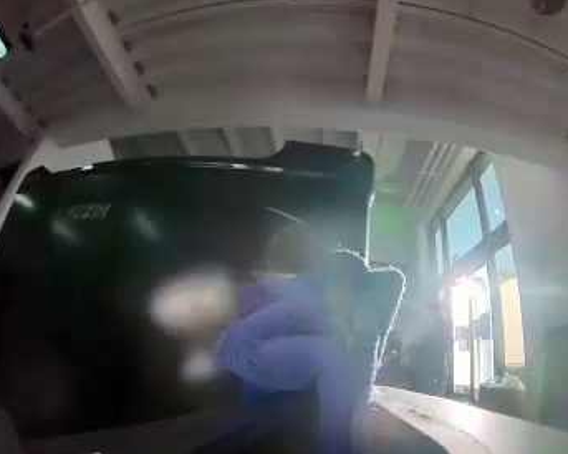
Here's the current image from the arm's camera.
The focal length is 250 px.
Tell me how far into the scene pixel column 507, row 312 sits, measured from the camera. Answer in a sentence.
Measured from the camera, pixel column 507, row 312 is 249 centimetres away.
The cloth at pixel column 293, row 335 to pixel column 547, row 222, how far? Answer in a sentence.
Taking depth into account, the cloth at pixel column 293, row 335 and pixel column 547, row 222 are 308 centimetres apart.
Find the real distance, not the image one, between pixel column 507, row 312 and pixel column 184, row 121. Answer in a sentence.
The distance separating pixel column 507, row 312 and pixel column 184, row 121 is roughly 445 centimetres.
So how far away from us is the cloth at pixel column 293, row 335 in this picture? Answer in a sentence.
The cloth at pixel column 293, row 335 has a depth from the camera of 10 centimetres.
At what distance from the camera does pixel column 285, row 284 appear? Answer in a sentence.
Pixel column 285, row 284 has a depth from the camera of 11 centimetres.
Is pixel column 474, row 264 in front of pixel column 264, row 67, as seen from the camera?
nope
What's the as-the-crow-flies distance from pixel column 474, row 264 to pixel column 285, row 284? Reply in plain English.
Straight-line distance, pixel column 474, row 264 to pixel column 285, row 284: 491 centimetres.
